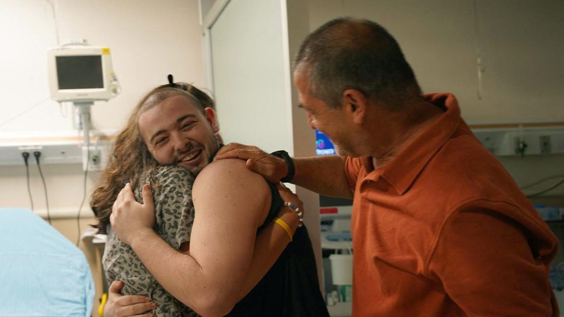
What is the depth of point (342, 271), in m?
2.115
